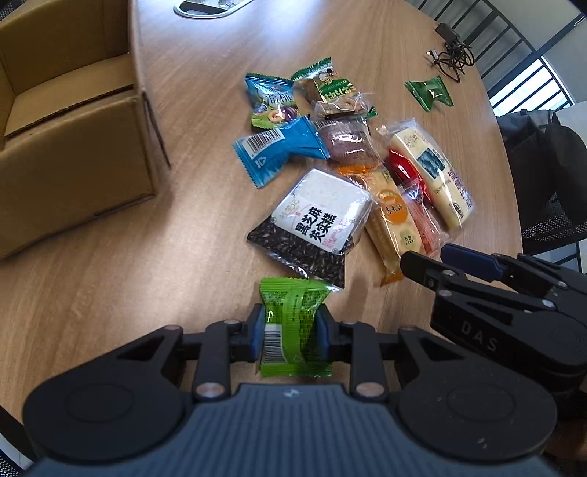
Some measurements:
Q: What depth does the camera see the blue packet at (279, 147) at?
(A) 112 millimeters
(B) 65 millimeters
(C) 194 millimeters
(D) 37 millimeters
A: C
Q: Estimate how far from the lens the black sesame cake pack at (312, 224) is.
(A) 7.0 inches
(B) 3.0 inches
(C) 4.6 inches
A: A
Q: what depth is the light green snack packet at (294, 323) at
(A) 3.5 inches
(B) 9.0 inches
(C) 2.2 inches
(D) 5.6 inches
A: D
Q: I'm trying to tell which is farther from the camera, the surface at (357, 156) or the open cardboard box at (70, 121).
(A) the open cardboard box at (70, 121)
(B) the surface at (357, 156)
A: B
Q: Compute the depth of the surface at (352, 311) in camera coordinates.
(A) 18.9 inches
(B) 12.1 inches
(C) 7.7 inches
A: C
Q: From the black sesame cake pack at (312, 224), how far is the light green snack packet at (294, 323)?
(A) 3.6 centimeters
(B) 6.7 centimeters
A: B
